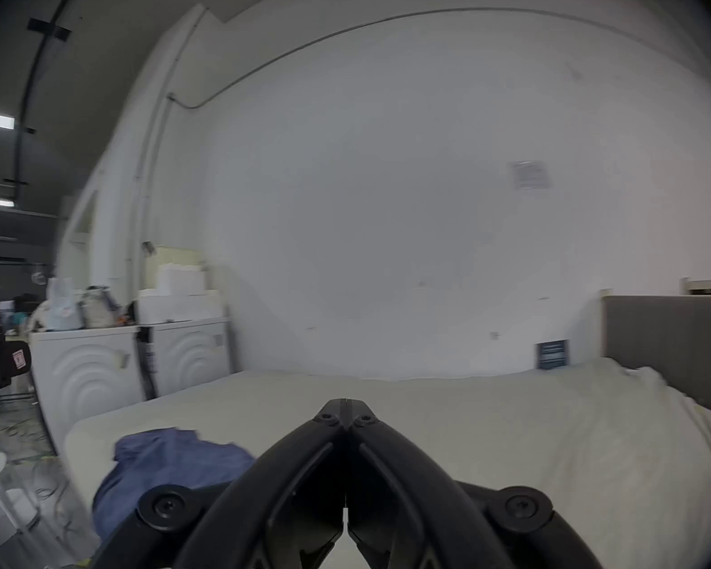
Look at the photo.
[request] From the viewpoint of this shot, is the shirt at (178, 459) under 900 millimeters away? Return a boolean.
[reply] True
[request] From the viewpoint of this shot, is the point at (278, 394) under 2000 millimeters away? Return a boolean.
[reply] True
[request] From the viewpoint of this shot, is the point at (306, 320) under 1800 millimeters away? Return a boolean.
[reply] True
